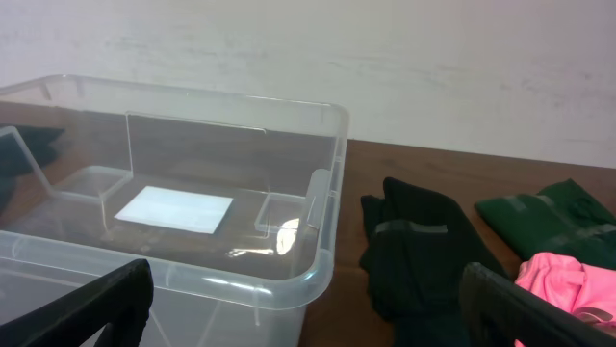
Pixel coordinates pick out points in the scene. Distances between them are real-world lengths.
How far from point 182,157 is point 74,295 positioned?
0.364 meters

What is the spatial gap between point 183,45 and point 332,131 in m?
0.341

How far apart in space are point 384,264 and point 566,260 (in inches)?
6.57

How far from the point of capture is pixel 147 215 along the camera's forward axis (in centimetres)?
37.9

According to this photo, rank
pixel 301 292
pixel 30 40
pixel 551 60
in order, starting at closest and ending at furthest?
1. pixel 301 292
2. pixel 551 60
3. pixel 30 40

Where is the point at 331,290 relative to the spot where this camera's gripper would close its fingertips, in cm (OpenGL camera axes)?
(2.6, -8.0, -20.9)

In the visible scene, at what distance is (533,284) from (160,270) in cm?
30.0

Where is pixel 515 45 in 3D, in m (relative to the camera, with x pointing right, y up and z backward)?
(0.343, 0.206, -0.504)

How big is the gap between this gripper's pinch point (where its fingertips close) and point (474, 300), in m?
0.049

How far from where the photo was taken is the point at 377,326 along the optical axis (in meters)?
0.273

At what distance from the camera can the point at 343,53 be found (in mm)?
525

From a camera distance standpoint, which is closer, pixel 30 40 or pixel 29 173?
pixel 29 173

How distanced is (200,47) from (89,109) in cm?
22.4

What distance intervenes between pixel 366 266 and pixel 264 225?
0.132 m

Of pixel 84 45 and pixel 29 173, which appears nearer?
pixel 29 173

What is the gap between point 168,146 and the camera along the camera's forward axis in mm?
406

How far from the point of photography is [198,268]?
15.4 centimetres

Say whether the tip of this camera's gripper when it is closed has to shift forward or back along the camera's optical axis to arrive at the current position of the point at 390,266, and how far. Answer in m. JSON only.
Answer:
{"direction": "forward", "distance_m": 0.195}

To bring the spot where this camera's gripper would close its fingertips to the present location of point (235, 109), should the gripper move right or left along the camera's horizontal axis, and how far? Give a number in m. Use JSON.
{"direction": "left", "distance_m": 0.084}

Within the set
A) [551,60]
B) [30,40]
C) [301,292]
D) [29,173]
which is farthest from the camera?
[30,40]

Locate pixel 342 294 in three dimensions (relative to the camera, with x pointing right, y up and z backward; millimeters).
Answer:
(36, -118, -300)

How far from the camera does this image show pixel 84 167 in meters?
0.412

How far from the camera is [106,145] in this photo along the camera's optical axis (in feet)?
1.356

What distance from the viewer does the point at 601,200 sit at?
1.578ft

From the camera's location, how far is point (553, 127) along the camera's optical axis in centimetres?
56.2

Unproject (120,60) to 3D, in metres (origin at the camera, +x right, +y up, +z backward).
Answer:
(-0.343, 0.208, -0.576)

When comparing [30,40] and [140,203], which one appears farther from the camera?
[30,40]
